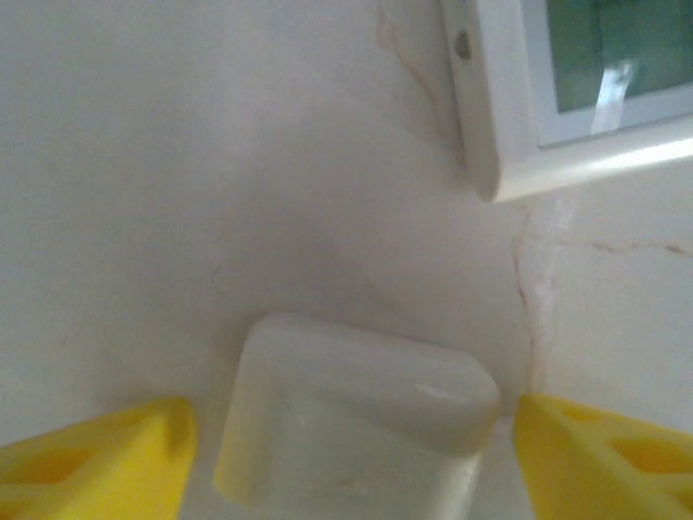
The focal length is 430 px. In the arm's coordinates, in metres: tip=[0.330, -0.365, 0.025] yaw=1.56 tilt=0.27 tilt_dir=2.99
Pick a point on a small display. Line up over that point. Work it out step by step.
Small display: pixel (631, 46)
Going straight down, the gripper lands at: (354, 417)
Gap right in the image ~ 0.044 m
Gap up in the image ~ 0.071 m
Image right, in the arm's axes = (cos(yaw), sin(yaw)) = (cos(1.56), sin(1.56)) = (0.011, 1.000)
Image up, in the arm's axes = (-sin(yaw), cos(yaw)) = (-1.000, 0.011)
Move = gap right * image right + gap up * image up = 0.044 * (0.011, 1.000) + 0.071 * (-1.000, 0.011) = (-0.071, 0.045) m
Goal = tip + move = (0.330, -0.365) + (-0.071, 0.045) = (0.259, -0.320) m
Distance to move = sqrt((-0.071)**2 + 0.045**2) = 0.084 m
Lined up to begin with (within 0.02 m)? 0.084 >= 0.02, so no
